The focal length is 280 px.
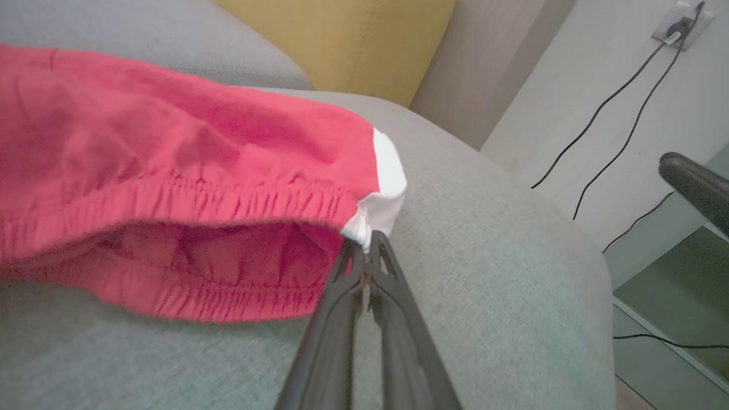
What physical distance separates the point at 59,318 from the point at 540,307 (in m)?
0.289

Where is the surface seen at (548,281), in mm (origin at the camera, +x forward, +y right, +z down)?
(261, 175, 61)

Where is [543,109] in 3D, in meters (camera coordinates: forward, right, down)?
(0.836, 0.548, -0.332)

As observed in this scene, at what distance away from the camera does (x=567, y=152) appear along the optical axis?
0.824m

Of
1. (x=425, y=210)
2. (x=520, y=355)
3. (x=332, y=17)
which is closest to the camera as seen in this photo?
(x=520, y=355)

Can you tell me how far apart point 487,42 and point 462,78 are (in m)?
0.097

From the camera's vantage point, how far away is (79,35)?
325mm

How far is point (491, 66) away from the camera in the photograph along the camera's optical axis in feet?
2.247

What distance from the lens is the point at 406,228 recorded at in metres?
0.222

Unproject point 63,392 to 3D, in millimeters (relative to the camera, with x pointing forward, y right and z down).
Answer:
(80, -94, 55)

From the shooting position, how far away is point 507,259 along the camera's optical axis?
0.259m

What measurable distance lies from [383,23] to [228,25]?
34.3cm

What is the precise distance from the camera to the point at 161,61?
37.9 cm

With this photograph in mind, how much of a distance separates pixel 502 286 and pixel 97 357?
0.800 ft

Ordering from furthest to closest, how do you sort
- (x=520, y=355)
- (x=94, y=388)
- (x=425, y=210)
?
(x=425, y=210) > (x=520, y=355) > (x=94, y=388)

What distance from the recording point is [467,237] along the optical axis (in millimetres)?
258

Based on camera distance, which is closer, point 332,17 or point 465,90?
point 332,17

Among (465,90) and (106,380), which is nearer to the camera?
(106,380)

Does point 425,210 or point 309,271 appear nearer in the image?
point 309,271

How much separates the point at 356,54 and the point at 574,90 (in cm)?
64.8

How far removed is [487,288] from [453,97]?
680mm

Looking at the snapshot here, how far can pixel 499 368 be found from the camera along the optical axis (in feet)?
0.540

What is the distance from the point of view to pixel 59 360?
0.085 m
